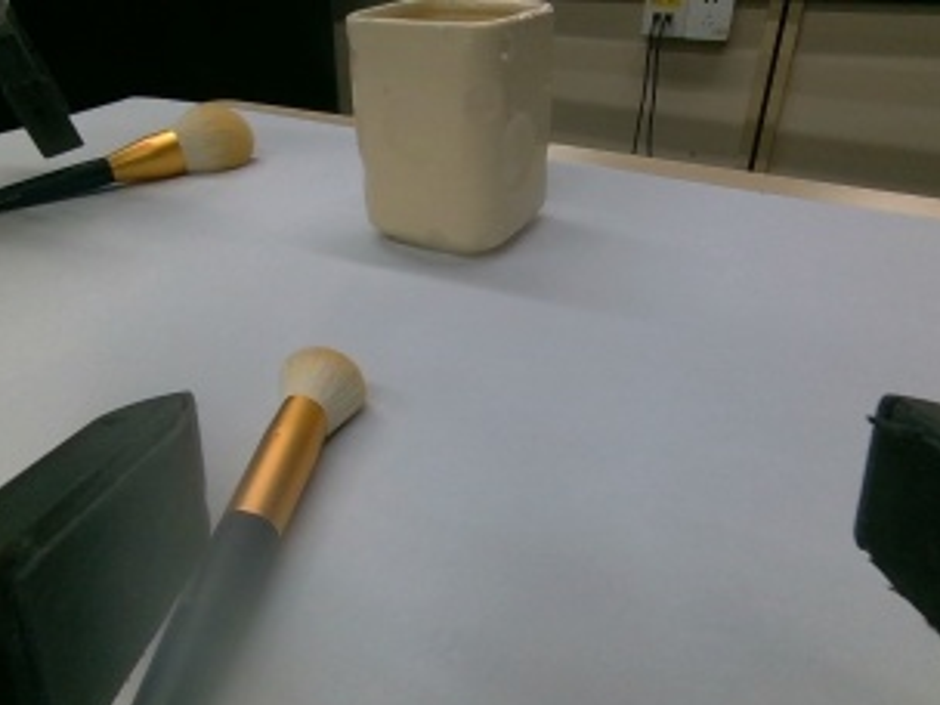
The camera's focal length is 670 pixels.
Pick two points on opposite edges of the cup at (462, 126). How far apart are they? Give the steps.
Actual span ≈ 9.6 cm
Endpoints: (357, 126), (548, 126)
Apparent span = 548 − 357 = 191 px
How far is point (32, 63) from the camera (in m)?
0.360
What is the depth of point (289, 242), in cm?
36.2
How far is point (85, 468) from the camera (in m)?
0.068
